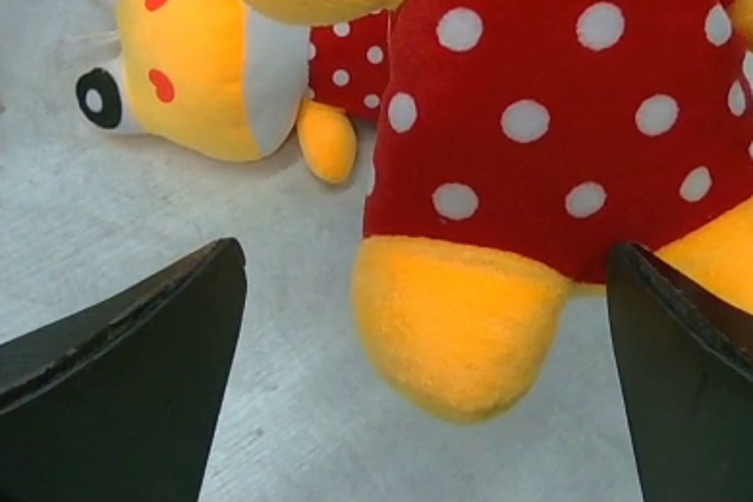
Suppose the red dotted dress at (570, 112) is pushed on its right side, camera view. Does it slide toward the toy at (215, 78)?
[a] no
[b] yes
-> [b] yes
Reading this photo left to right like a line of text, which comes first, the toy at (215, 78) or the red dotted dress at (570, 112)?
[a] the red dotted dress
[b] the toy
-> [b] the toy
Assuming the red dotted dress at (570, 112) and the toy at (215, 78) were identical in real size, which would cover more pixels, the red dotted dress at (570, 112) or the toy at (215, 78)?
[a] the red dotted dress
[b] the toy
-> [a] the red dotted dress
